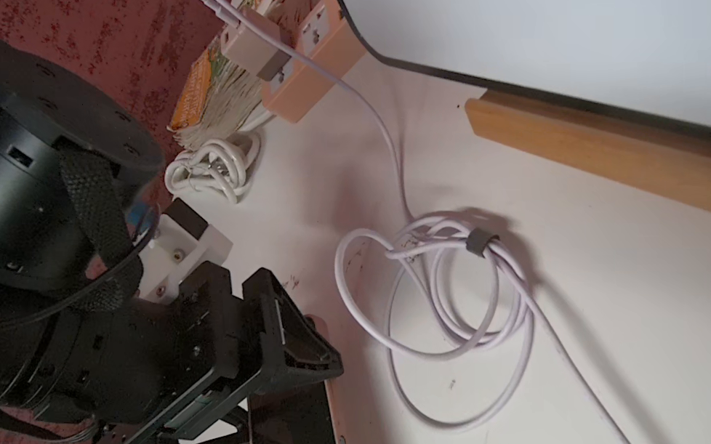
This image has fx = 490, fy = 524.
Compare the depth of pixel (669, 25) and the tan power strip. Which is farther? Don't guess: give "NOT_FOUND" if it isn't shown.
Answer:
the tan power strip
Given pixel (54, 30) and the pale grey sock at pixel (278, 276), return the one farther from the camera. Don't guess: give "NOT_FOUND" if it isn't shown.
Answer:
NOT_FOUND
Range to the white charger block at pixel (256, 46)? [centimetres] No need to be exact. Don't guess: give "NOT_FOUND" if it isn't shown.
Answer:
46cm
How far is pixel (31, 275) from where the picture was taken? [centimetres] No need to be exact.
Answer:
20cm
